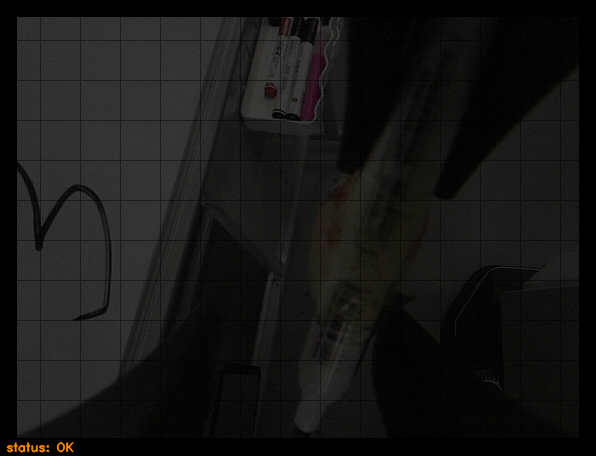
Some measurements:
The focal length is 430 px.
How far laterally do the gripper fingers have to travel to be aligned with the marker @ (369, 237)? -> Something like 1.5 centimetres right.
